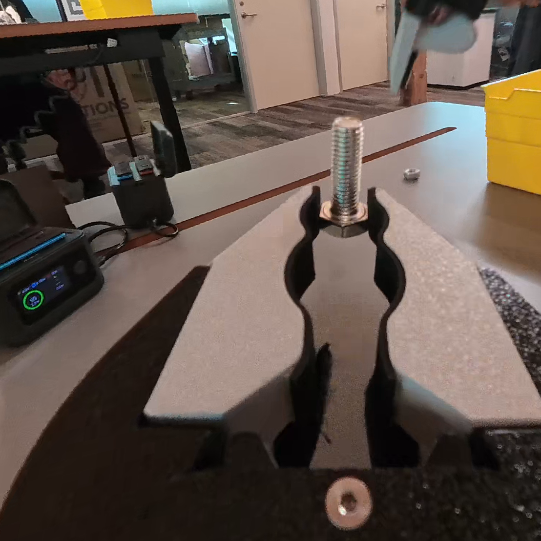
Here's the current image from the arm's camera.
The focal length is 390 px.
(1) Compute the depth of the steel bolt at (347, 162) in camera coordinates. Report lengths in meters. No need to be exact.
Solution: Roughly 0.12 m
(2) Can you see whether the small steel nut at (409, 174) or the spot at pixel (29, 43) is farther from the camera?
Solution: The spot at pixel (29, 43)
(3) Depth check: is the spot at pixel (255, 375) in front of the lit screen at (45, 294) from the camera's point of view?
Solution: Yes
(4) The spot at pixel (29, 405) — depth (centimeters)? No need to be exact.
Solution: Roughly 25 cm
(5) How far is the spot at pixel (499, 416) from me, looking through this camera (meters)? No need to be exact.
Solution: Roughly 0.06 m
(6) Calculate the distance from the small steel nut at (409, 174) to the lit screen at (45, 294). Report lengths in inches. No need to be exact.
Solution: Roughly 14 in
